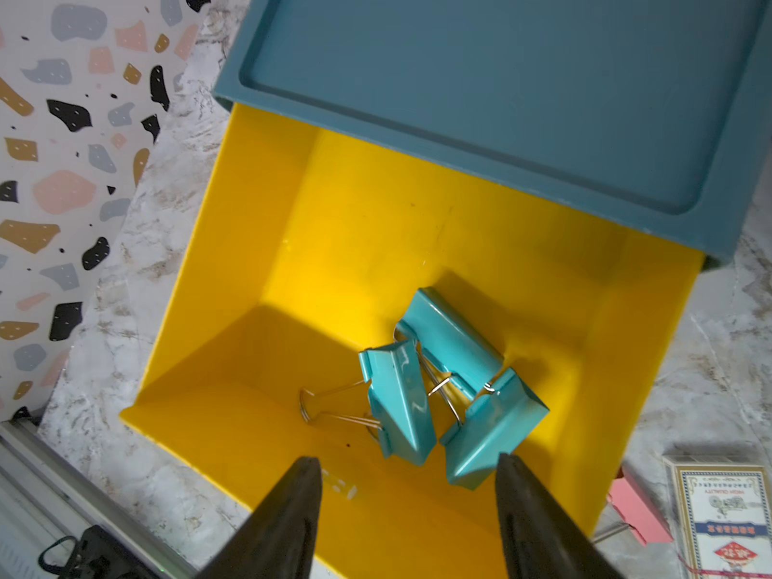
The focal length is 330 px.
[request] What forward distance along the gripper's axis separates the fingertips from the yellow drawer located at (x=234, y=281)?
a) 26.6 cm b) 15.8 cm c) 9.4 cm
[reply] c
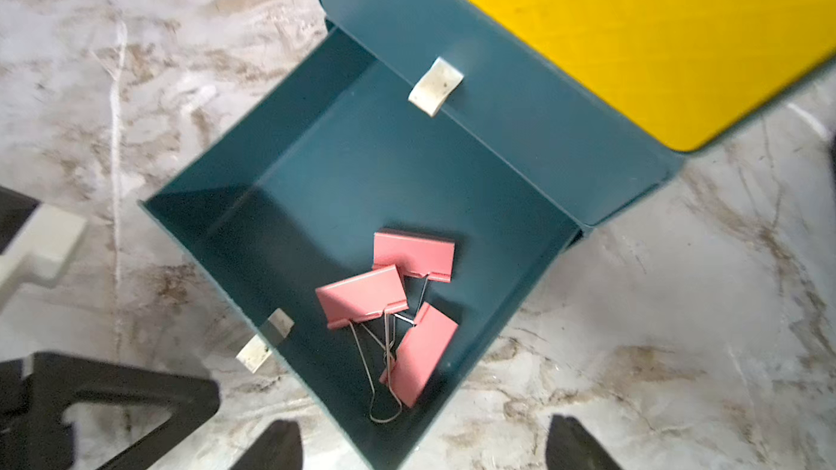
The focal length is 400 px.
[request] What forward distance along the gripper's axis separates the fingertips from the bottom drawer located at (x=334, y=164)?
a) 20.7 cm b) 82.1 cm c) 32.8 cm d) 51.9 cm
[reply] a
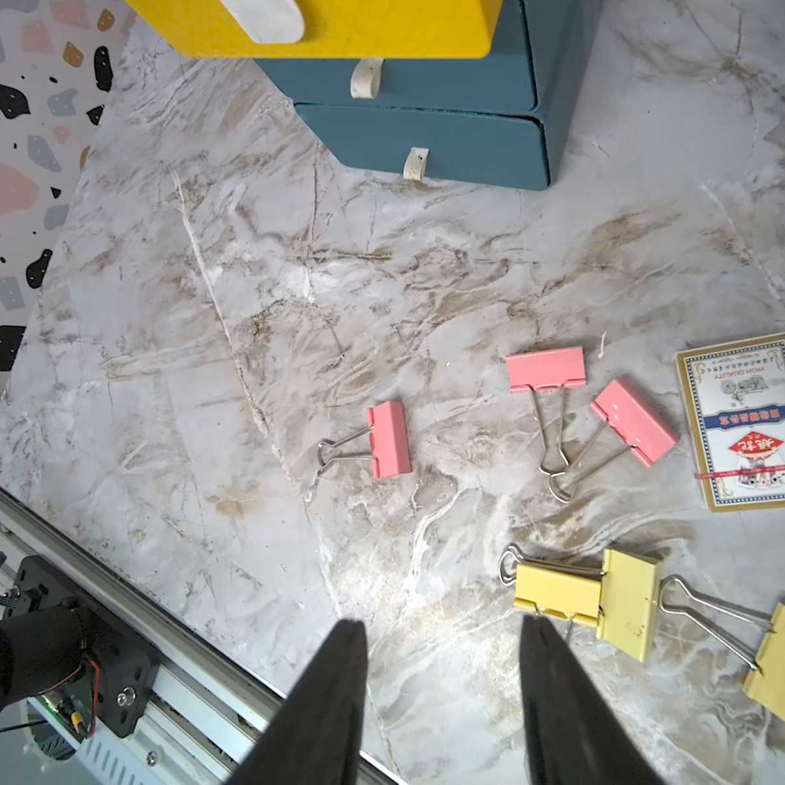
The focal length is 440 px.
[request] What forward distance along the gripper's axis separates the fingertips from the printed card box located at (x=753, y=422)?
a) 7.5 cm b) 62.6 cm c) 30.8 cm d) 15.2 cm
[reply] d
